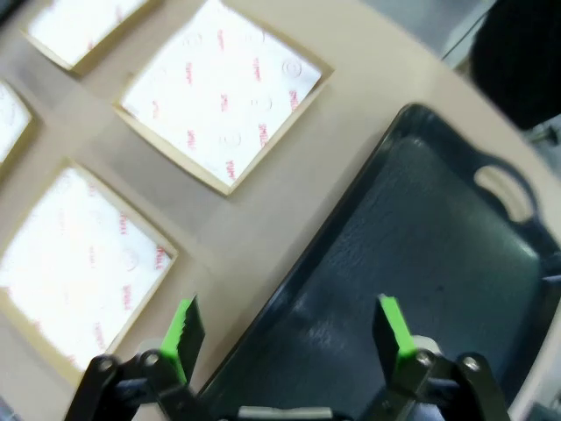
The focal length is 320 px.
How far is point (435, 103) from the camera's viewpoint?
28.9cm

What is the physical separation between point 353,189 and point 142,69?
0.20m

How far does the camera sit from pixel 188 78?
25.7 centimetres

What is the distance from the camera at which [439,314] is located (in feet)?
0.83

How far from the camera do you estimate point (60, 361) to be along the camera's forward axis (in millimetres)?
201

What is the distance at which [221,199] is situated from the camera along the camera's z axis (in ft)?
0.81

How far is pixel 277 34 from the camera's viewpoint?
0.26 meters

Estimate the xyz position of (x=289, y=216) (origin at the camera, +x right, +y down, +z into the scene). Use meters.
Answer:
(0.004, -0.001, 0.249)

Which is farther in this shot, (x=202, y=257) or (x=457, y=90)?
(x=457, y=90)

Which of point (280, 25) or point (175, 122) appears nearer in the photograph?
point (175, 122)

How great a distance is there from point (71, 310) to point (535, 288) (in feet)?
1.53

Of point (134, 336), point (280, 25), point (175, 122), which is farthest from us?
point (280, 25)

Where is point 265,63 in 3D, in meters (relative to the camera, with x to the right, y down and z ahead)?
(-0.018, -0.140, 0.266)

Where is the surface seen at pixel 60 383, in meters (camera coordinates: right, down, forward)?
(-0.201, 0.148, 0.205)

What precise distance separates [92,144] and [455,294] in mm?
354

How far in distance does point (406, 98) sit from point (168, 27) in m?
0.25

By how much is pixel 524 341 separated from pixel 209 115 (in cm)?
39.8

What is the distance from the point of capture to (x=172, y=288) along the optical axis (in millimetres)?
233

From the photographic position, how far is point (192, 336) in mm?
121

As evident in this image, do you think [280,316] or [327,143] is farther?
[327,143]

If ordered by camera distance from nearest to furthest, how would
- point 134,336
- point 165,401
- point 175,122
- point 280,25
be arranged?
1. point 165,401
2. point 134,336
3. point 175,122
4. point 280,25

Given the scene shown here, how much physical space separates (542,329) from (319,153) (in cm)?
31.1

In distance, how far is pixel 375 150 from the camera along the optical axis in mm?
244
